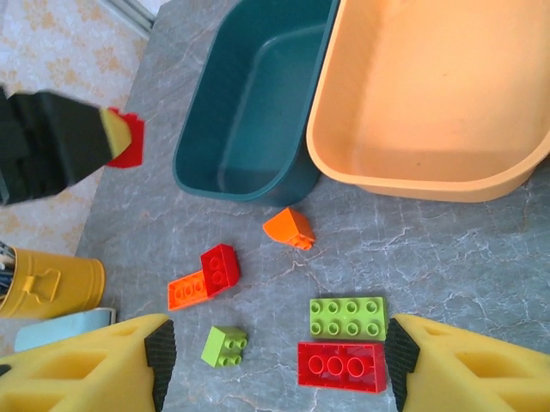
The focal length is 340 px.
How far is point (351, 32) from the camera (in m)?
0.298
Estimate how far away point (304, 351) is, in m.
0.265
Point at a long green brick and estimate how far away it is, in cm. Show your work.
Pixel: (337, 318)
Edge pixels: (348, 298), (348, 339)
Span in the image = 339 − 298 = 41 px
Real span ≈ 3.1 cm
Distance from the camera = focal length × real span / span in the image = 340 × 3.1 / 41 = 25.7 cm
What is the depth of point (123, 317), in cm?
44.5
